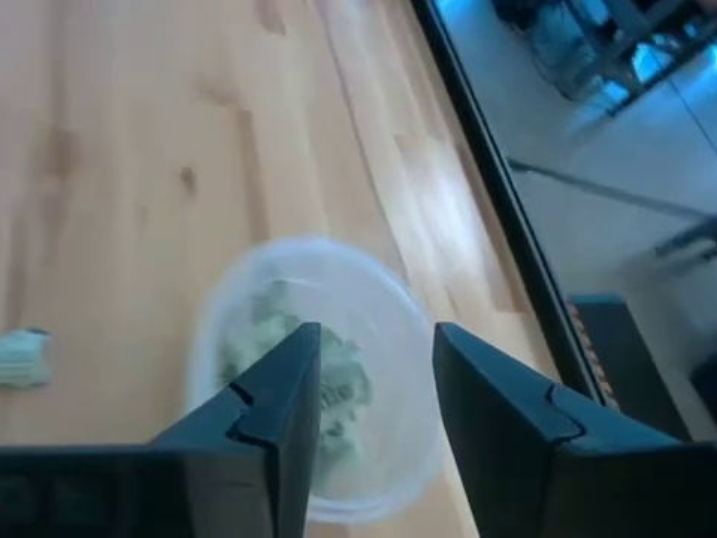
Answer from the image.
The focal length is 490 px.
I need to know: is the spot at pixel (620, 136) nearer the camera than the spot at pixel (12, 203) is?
No.
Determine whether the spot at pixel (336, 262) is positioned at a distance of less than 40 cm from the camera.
Yes.
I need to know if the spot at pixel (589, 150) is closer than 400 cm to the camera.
Yes.
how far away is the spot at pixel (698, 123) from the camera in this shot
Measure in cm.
387
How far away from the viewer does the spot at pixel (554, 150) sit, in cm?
272
